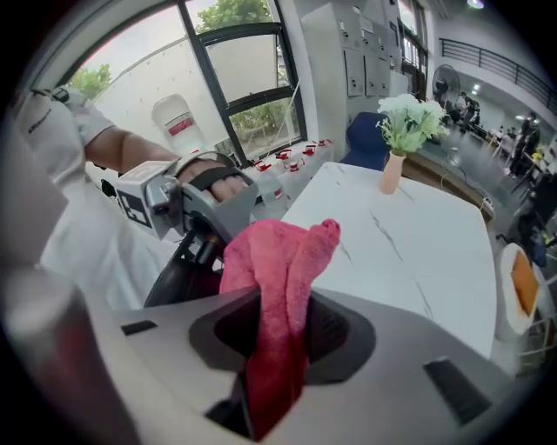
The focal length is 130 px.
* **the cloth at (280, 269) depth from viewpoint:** 9 cm
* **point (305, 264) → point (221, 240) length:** 10 cm
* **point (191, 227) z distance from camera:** 15 cm
